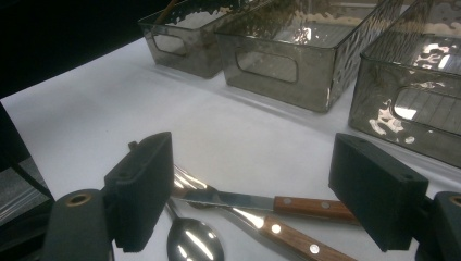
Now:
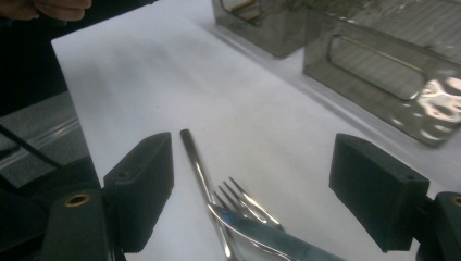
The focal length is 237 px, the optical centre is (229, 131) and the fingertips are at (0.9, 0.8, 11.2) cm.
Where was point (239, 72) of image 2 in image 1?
[176, 93]
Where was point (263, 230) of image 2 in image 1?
[200, 192]
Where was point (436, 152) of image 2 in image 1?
[326, 116]
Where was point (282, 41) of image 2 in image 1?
[207, 65]
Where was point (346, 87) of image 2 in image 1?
[258, 86]
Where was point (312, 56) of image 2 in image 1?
[229, 69]
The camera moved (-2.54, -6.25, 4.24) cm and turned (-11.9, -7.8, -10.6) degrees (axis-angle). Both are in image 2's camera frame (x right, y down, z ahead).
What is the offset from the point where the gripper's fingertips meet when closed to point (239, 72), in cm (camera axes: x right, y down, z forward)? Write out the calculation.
In image 1: (176, 93)
Lens distortion: small
Without the rotation = (176, 93) rotated by (11.9, 7.8, 10.6) degrees = (220, 35)
Disparity in y = 35 - 72 = -37 px
Pixels from centre = 35 - 131 = -96 px
Depth = (focal length * move down - pixels from centre * move ahead) / disparity = (237 * (-6.25) - (-96) * 4.24) / (-37) = (-1481.25 - (-407.04)) / (-37) = -1074.21 / (-37) = 29.0 cm
Right of the camera = (x - centre x) * depth / focal length = (239 - 229) * 29.0 / 237 = 1.2 cm
Down from the camera = (y - centre y) * depth / focal length = (72 - 131) * 29.0 / 237 = -7.2 cm
Offset = (right, down, depth) - fingertips = (1.2, -7.2, 29.0) - (0.9, 0.8, 11.2) = (0.3, -8.0, 17.8) cm
Would closing now pinch that exact spot? no
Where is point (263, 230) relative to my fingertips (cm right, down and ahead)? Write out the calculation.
In image 1: (200, 192)
Lens distortion: small
Without the rotation = (200, 192) rotated by (11.9, 7.8, 10.6) degrees = (227, 138)
Disparity in y = 138 - 230 = -92 px
Pixels from centre = 138 - 131 = 7 px
Depth = (focal length * move down - pixels from centre * move ahead) / disparity = (237 * (-6.25) - 7 * 4.24) / (-92) = (-1481.25 - 29.68) / (-92) = -1510.93 / (-92) = 16.4 cm
Right of the camera = (x - centre x) * depth / focal length = (263 - 229) * 16.4 / 237 = 2.4 cm
Down from the camera = (y - centre y) * depth / focal length = (230 - 131) * 16.4 / 237 = 6.9 cm
Offset = (right, down, depth) - fingertips = (2.4, 6.9, 16.4) - (0.9, 0.8, 11.2) = (1.5, 6.1, 5.2) cm
Would closing now pinch that exact spot? no
